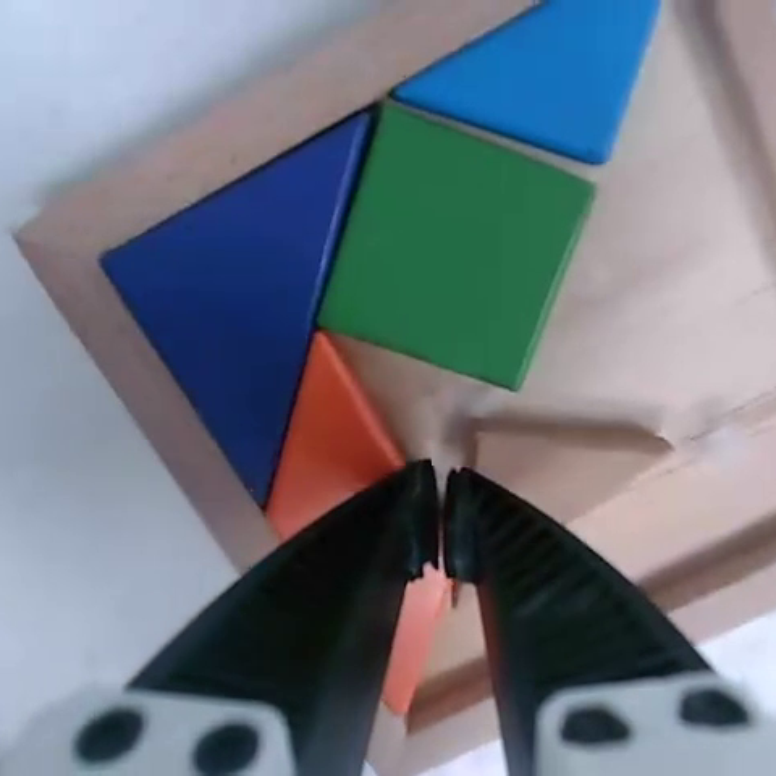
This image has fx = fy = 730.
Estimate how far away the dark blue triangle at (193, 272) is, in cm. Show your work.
Actual size ≈ 3.3 cm
Opposite edges: (114, 250), (318, 308)
Size in pixels = √((318 - 114)² + (308 - 250)²) = 212 px
Depth = focal length · actual size / size in pixels = 730 · 3.3 / 212 = 11.4 cm
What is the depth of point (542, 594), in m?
0.095
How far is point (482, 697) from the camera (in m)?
0.141
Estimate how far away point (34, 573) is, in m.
0.135
